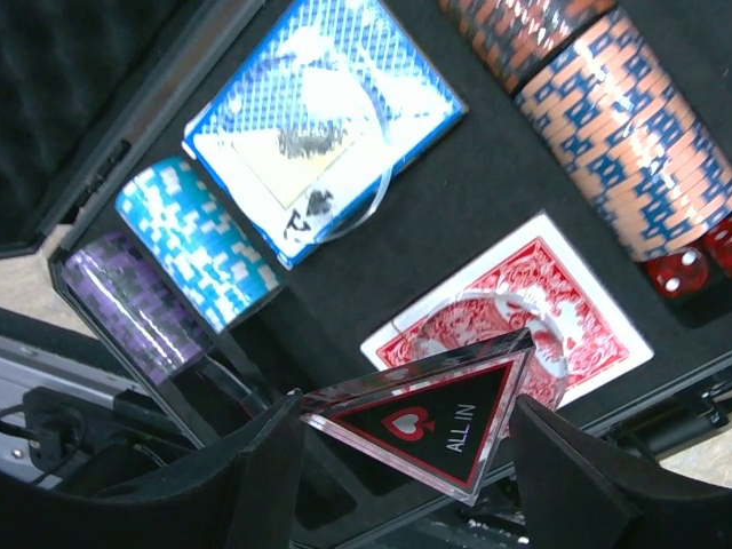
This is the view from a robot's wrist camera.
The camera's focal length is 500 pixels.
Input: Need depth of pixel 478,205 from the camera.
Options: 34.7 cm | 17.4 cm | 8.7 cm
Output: 17.4 cm
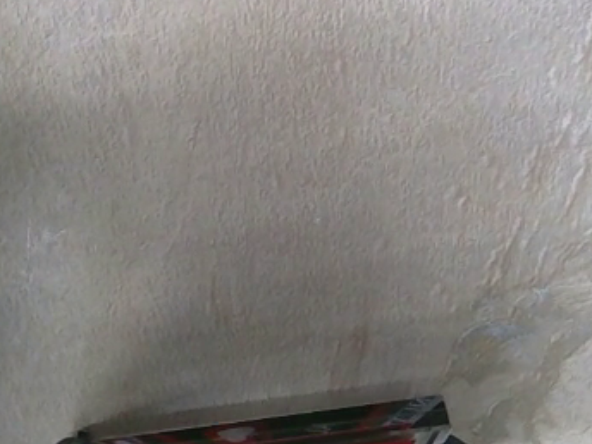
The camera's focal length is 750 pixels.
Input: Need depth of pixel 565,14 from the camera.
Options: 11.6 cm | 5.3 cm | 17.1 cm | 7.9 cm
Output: 11.6 cm
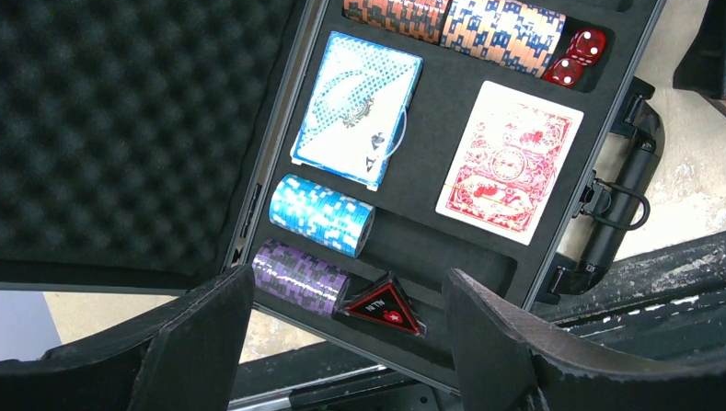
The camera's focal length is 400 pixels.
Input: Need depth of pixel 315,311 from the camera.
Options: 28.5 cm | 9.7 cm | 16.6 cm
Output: 28.5 cm
